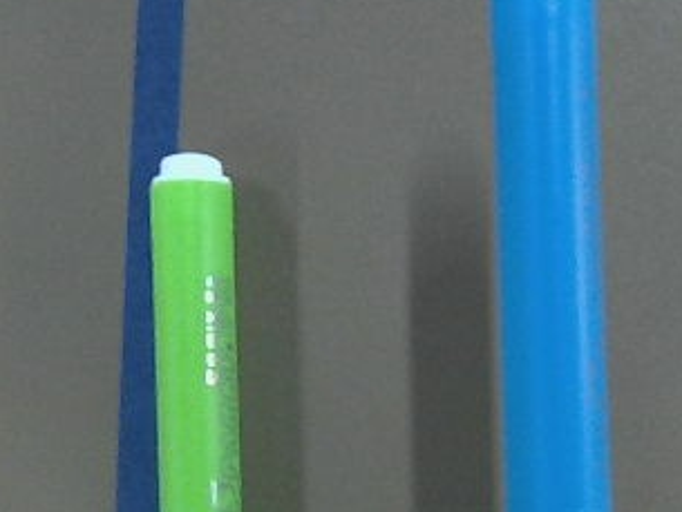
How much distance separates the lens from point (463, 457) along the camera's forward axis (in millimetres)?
204

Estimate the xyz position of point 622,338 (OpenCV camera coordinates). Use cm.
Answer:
(5.6, 1.6, 20.0)

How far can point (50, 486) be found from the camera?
22.0 cm

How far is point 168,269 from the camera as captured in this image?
205 millimetres

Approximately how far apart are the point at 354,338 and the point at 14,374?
0.071 meters

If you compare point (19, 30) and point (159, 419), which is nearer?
point (159, 419)

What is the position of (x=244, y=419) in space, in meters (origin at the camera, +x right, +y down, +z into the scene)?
(-0.019, 0.033, 0.213)

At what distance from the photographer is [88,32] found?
0.227 metres

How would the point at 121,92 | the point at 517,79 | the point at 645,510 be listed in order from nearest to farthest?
the point at 517,79 < the point at 645,510 < the point at 121,92

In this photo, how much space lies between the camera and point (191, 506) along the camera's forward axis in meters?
0.200

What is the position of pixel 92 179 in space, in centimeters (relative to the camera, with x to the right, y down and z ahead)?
(-5.1, -1.6, 22.4)

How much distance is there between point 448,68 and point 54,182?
0.086 metres

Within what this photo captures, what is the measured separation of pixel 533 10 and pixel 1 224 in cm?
13.2

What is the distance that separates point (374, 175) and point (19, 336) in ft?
0.266

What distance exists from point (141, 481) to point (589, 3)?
5.20 inches

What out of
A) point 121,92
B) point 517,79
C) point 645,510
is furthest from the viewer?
point 121,92

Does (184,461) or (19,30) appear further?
(19,30)

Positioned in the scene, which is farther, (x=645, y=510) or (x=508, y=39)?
(x=645, y=510)

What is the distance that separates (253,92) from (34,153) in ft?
0.158

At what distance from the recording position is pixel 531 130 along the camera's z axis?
0.466ft

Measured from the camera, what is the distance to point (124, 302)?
0.723ft

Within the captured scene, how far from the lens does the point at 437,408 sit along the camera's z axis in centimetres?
20.6

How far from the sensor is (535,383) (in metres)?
0.139
